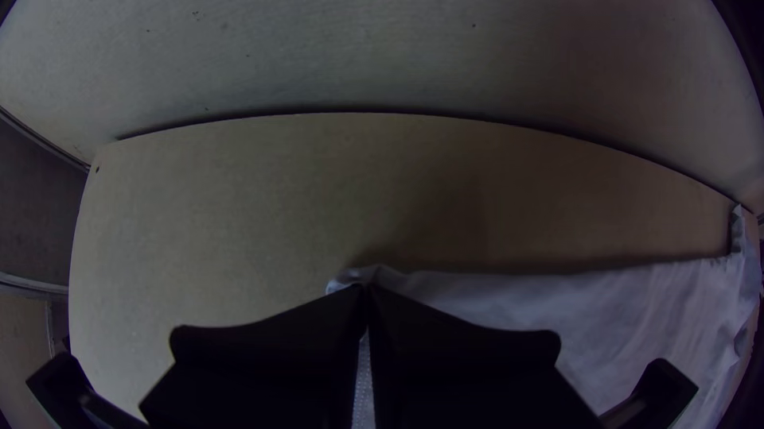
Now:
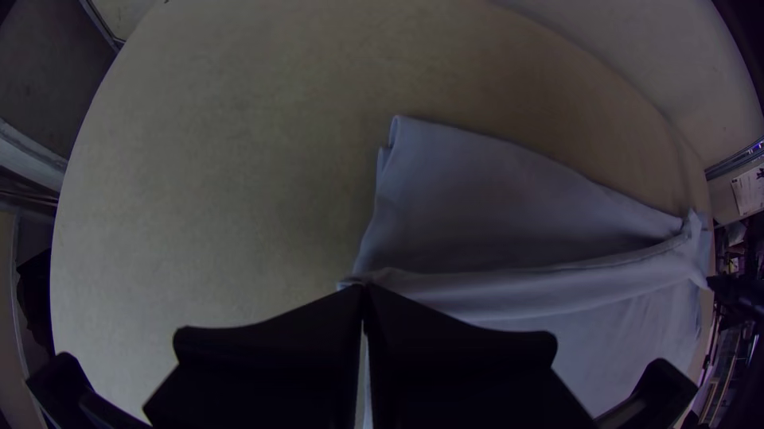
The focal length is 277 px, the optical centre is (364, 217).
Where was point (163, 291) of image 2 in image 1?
out of view
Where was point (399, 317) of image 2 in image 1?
on the gripper
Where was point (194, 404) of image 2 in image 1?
on the gripper
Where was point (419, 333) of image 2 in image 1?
on the gripper
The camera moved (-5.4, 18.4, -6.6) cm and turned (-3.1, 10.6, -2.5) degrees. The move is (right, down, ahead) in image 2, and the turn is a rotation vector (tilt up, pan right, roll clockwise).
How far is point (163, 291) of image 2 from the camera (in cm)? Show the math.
Match in image 1: out of view, so can't triangulate
Depth by eye ~ 12.6 cm
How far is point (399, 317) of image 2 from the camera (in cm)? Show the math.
Match in image 1: it moves with the camera, so can't triangulate
Depth by eye ~ 6.5 cm
